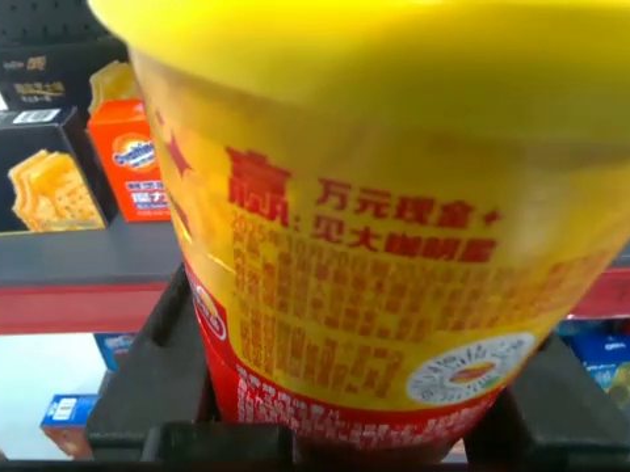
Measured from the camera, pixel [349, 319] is 5 cm away.
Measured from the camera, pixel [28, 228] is 37 cm away.
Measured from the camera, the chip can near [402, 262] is 5 cm away.
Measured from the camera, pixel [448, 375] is 6 cm away.
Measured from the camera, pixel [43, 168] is 33 cm away.
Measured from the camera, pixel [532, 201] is 4 cm away.
